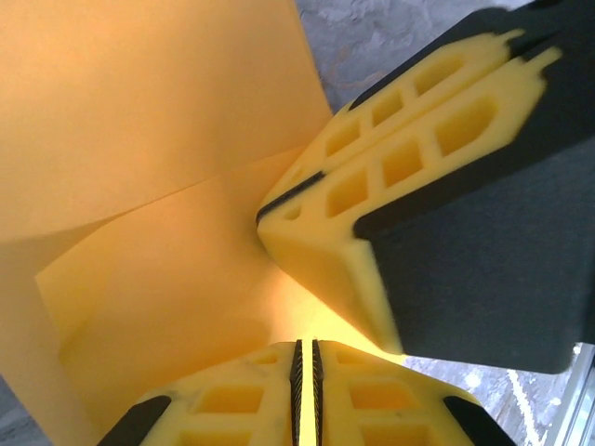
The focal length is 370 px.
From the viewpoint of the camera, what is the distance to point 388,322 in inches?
2.74

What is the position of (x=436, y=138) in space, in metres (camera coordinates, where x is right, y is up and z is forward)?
(0.023, 0.014, 0.062)

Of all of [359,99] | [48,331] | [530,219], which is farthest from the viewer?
[359,99]

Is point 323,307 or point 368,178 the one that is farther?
point 323,307

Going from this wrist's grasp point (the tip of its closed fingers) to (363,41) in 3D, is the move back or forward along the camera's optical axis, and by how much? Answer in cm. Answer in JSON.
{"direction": "forward", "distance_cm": 2.3}

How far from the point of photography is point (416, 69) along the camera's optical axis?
0.265ft

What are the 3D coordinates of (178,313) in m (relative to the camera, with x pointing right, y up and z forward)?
(-0.029, -0.021, 0.084)

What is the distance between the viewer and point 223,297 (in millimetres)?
91

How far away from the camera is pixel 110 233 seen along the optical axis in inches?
2.96

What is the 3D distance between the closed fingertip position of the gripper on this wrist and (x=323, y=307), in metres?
0.02

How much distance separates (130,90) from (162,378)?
0.06 metres

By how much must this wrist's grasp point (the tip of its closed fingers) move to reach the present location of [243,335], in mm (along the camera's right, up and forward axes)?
(-17, 6, 1)

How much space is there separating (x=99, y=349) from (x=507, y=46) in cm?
9.6

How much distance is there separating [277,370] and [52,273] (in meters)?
0.05

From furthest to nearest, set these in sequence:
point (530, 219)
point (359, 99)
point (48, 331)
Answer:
1. point (359, 99)
2. point (48, 331)
3. point (530, 219)

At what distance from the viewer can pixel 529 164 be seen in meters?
0.04

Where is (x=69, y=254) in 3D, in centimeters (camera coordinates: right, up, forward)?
(-4.6, -0.6, 7.1)

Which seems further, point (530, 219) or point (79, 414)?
point (79, 414)

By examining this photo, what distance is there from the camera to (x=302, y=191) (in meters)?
0.08

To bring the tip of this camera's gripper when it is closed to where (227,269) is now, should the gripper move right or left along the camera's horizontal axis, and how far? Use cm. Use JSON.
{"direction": "left", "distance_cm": 2.0}

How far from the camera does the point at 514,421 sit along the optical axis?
19.3 centimetres

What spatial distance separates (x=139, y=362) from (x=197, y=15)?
80mm

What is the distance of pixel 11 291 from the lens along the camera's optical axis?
0.07 metres

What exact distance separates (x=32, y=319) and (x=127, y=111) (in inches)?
1.76

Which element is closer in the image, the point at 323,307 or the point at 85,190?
the point at 85,190

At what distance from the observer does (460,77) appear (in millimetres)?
67

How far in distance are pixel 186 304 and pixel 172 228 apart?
0.02 meters
